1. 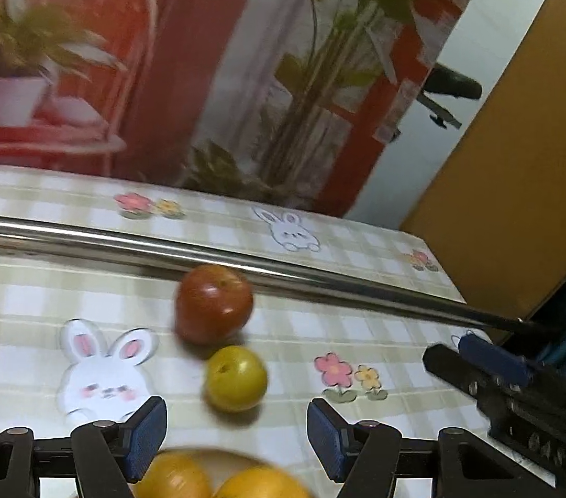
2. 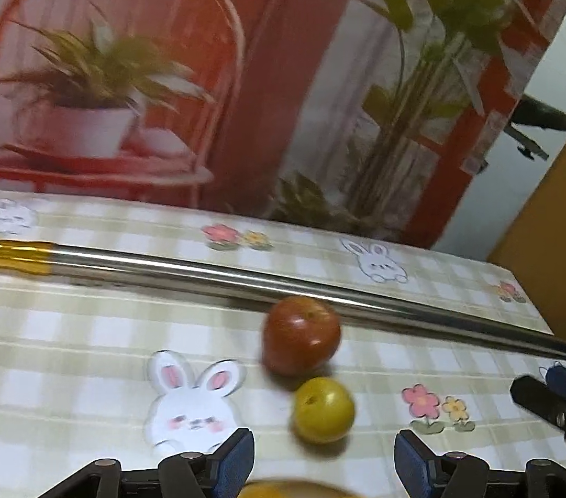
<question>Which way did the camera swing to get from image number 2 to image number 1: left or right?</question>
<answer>right</answer>
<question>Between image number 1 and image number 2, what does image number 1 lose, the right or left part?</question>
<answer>left</answer>
